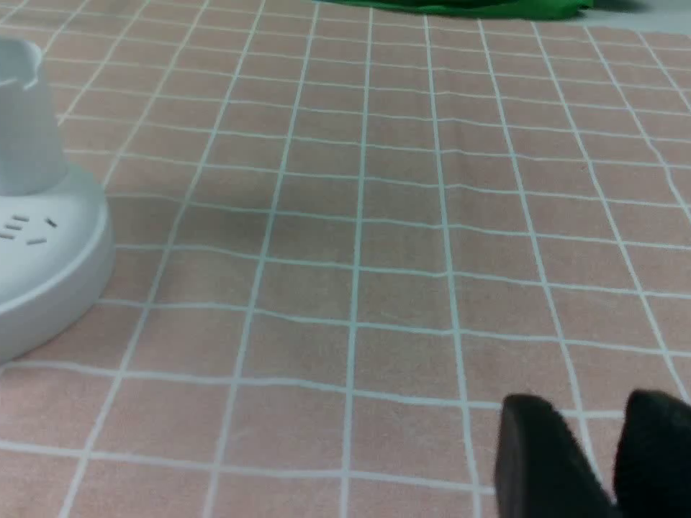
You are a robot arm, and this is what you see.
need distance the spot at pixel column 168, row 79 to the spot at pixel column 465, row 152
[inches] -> about 8.5 inches
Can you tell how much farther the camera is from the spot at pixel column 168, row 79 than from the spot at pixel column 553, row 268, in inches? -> about 5.0 inches
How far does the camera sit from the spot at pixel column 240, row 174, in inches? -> about 15.2 inches
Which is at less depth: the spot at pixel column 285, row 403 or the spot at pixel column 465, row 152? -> the spot at pixel column 285, row 403
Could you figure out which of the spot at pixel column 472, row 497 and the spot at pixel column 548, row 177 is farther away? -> the spot at pixel column 548, row 177
